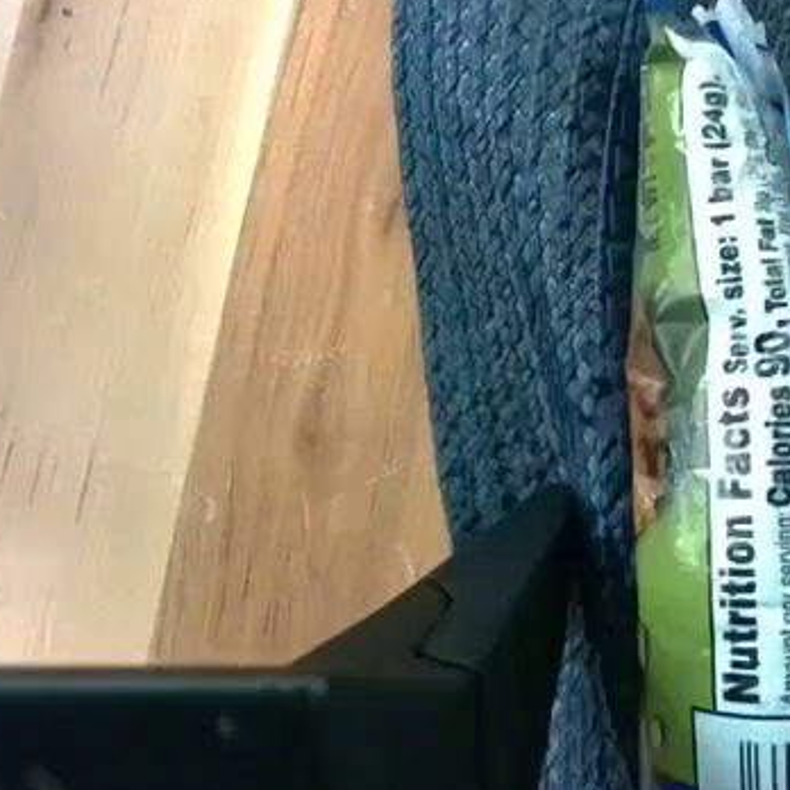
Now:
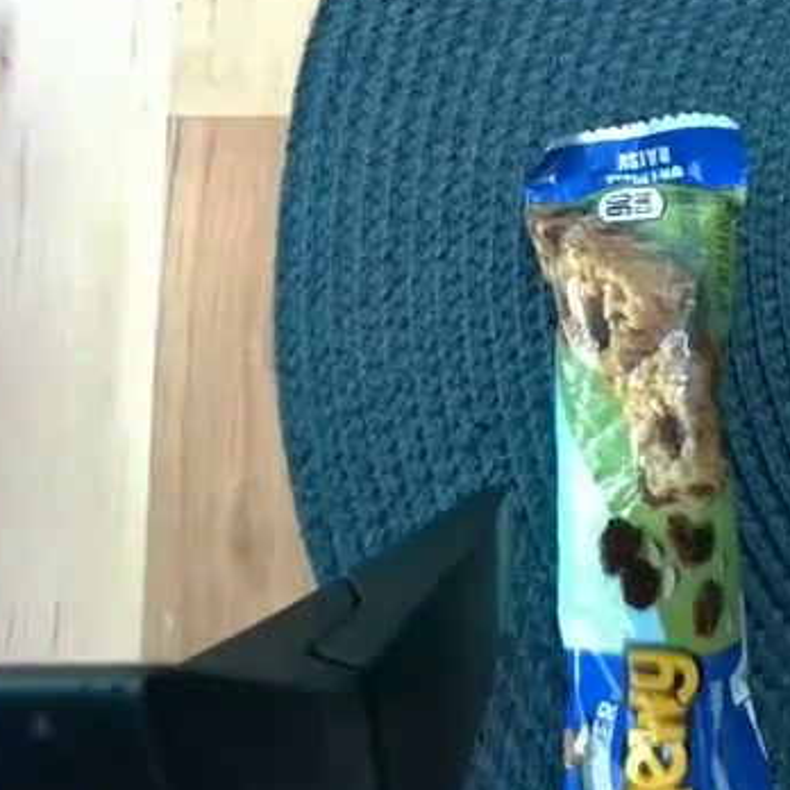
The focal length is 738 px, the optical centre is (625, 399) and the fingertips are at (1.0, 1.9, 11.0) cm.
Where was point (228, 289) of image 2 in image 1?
[346, 135]
